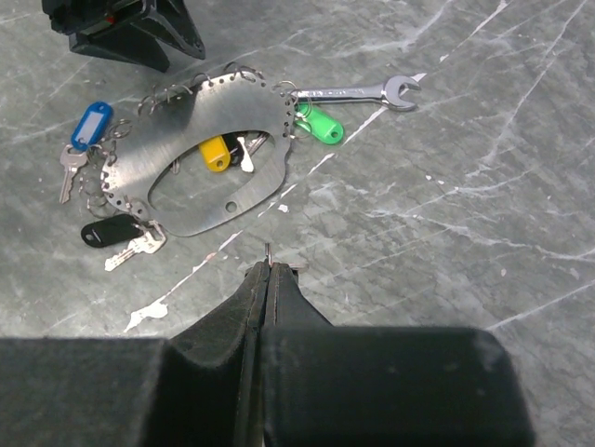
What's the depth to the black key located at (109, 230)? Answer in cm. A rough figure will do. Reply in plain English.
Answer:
Around 31 centimeters.
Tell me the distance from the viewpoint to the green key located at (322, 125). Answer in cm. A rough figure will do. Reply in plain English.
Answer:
Its depth is about 34 centimeters.
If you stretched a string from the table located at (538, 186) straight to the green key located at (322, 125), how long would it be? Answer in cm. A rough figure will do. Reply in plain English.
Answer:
About 18 centimeters.
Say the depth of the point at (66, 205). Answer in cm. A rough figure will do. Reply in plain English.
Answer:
About 33 centimeters from the camera.
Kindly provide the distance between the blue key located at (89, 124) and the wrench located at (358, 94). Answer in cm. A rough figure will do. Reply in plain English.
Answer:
About 23 centimeters apart.
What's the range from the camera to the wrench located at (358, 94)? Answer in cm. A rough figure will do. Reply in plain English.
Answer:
About 35 centimeters.
